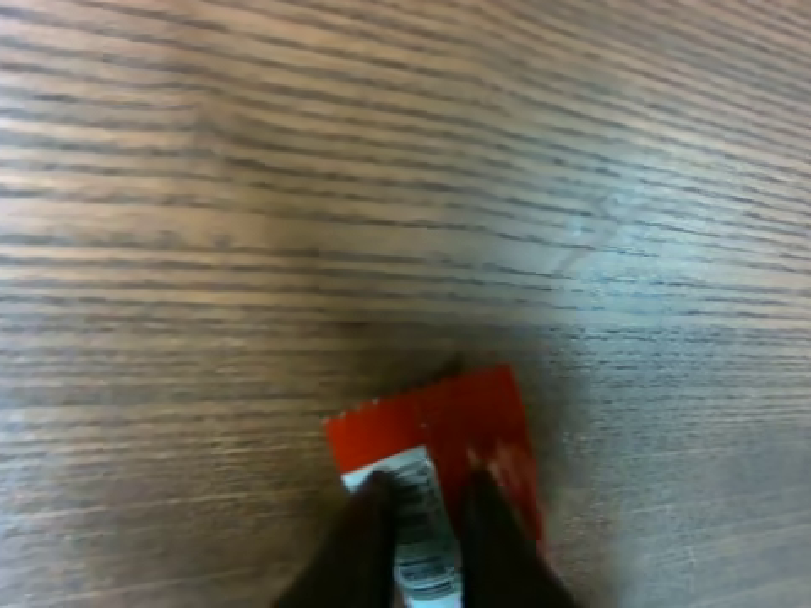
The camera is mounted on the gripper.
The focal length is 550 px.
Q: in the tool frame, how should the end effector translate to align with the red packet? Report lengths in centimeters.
About 0.4 cm to the right and 1.3 cm up.
